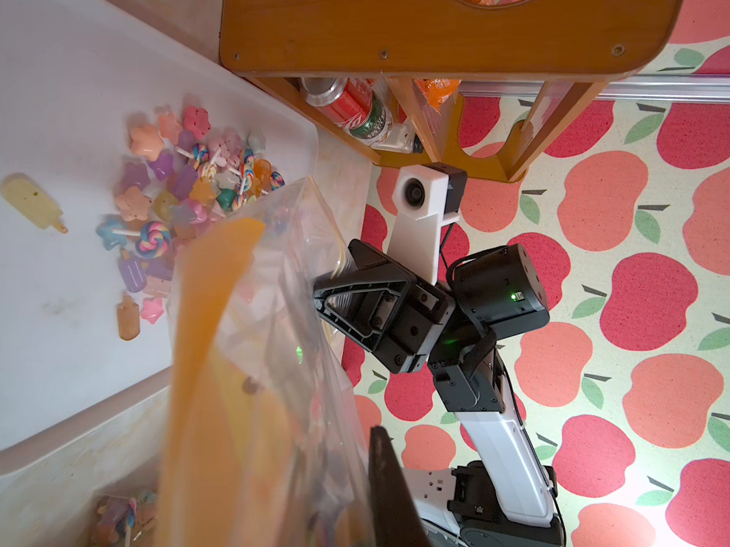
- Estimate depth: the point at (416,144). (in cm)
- 59.6 cm
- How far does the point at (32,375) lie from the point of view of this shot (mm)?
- 179 mm
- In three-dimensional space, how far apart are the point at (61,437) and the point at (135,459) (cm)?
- 8.6 cm
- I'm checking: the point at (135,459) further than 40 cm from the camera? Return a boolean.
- false
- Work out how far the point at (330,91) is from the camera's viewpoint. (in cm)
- 33.8 cm
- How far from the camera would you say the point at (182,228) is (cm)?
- 25.8 cm
